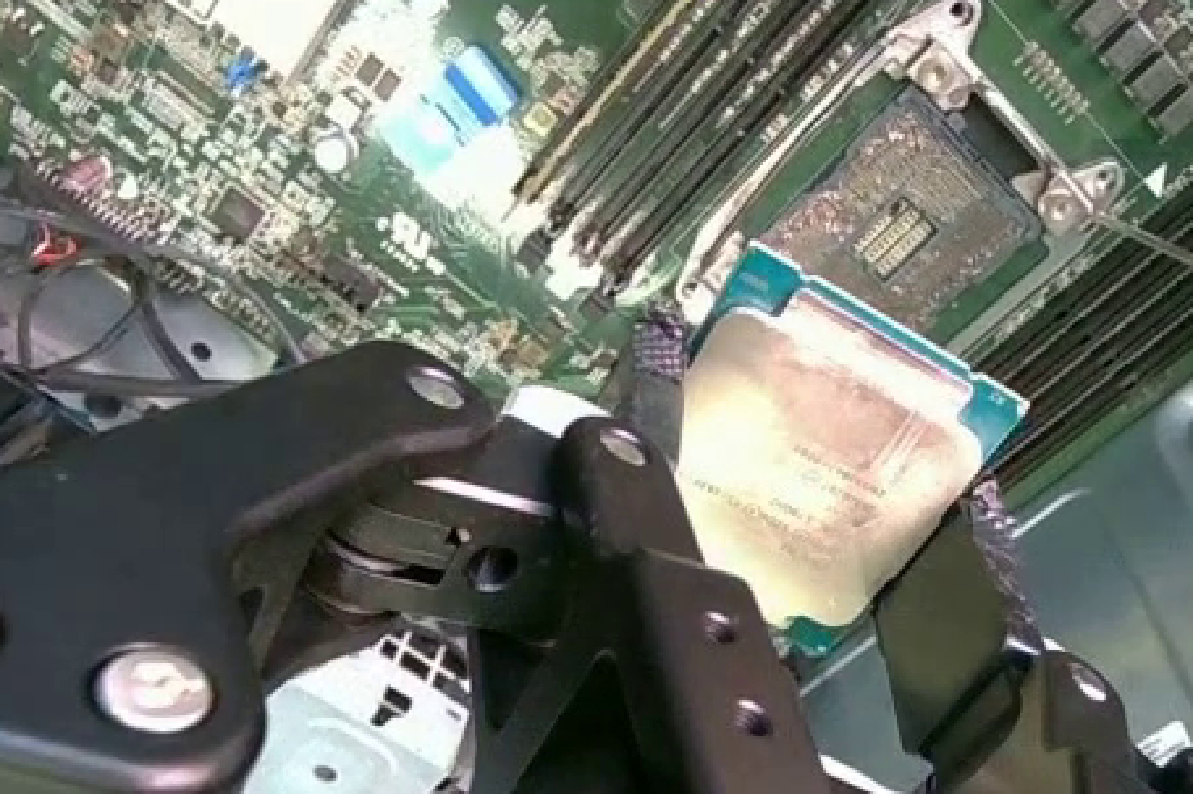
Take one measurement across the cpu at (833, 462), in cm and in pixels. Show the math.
Real size: about 4.3 cm
Endpoints: (695, 352), (926, 537)
Size in pixels = sqrt((926 - 695)^2 + (537 - 352)^2) = 296 px
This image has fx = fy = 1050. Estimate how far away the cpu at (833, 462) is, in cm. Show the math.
Distance = focal length * real size / size in pixels = 1050 * 4.3 / 296 = 15.3 cm
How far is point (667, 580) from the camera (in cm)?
8.8
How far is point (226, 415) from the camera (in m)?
0.085
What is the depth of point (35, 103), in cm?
25.9
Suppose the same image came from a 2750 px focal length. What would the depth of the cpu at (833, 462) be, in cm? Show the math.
Distance = focal length * real size / size in pixels = 2750 * 4.3 / 296 = 39.9 cm
